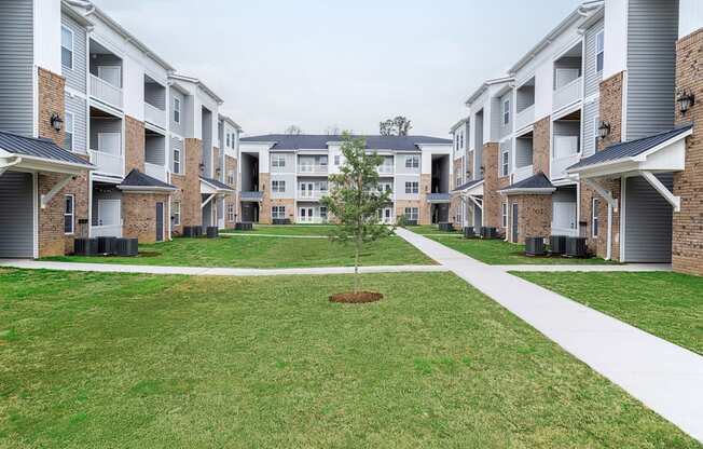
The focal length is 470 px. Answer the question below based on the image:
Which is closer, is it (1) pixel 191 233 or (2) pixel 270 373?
(2) pixel 270 373

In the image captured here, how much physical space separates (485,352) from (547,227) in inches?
837

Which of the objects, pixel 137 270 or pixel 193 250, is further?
pixel 193 250

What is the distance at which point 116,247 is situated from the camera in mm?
19672

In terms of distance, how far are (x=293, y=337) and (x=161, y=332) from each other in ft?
7.40

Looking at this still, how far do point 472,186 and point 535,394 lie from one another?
30.9m

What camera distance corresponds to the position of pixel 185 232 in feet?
104

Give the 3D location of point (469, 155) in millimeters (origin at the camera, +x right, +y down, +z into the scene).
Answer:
(10220, -5926, 41094)

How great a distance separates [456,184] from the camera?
47.3 meters

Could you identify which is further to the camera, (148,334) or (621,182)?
(621,182)

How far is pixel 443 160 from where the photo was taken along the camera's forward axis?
64625 mm

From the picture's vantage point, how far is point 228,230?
136 ft

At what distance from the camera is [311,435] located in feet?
13.8

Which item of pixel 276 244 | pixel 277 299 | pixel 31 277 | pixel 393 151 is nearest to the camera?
pixel 277 299

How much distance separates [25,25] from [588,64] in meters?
22.4

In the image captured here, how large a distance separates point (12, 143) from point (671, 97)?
72.8 feet

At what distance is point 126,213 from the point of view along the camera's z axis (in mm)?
25172

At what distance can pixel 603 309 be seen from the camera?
9172 mm

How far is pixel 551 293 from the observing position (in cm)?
1090

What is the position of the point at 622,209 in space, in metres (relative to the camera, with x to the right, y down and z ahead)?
(9.83, -0.53, 17.20)

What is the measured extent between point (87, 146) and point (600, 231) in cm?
2216

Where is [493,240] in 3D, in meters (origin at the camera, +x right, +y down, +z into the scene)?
(9.01, 0.99, 30.17)

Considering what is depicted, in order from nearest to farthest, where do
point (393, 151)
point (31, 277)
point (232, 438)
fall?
point (232, 438)
point (31, 277)
point (393, 151)
